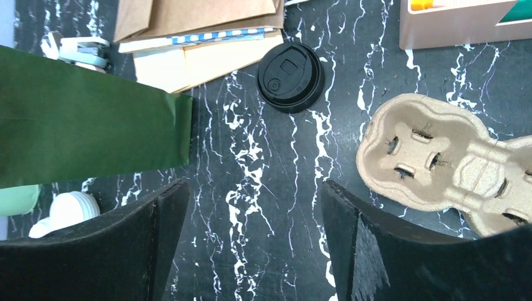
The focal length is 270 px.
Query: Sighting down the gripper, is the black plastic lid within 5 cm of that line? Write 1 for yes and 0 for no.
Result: 0
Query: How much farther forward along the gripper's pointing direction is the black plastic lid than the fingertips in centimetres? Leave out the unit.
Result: 20.7
